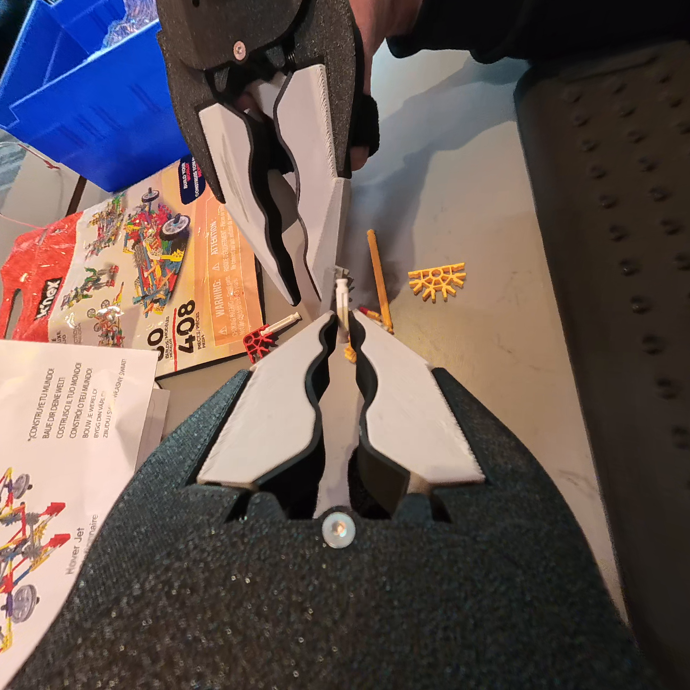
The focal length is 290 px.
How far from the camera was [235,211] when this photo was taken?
0.507 ft

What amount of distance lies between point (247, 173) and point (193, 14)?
5.9 cm

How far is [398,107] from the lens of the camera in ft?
0.861

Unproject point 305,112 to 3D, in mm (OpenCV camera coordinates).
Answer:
(-17, -101, 125)

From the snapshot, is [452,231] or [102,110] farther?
[102,110]

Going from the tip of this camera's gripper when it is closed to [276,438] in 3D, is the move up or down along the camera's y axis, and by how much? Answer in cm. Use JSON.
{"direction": "down", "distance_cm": 3.9}

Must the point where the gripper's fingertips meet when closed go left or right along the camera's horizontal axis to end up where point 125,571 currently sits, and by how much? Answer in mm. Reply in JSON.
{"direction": "left", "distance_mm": 38}

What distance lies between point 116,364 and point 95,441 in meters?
0.029

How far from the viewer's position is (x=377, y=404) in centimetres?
8.2

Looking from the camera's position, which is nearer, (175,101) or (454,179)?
(175,101)

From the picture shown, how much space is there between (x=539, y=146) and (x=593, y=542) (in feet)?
0.792

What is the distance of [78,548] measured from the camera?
9.8cm

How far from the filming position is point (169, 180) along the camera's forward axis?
1.011 ft

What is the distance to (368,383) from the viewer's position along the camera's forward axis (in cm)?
10.3

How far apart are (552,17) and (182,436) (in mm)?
299

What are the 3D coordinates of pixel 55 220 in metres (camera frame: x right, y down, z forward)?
(-0.382, -0.164, 0.382)

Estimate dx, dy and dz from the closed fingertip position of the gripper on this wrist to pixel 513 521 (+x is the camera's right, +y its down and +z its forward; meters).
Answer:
(0.033, 0.050, -0.096)

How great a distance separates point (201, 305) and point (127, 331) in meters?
0.093

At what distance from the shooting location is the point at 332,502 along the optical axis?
18.4cm

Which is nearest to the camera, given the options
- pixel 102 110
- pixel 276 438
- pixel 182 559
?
pixel 182 559

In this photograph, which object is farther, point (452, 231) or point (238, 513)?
point (452, 231)

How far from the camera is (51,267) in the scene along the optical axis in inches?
13.35

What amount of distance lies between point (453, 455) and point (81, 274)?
1.354 ft

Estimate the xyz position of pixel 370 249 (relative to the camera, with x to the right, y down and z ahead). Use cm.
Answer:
(2.0, -7.4, 22.3)

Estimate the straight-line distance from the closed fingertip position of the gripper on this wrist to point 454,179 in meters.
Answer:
0.159

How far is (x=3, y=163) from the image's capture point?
7.265 feet

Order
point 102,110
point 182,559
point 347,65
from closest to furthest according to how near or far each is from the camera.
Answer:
point 182,559, point 347,65, point 102,110
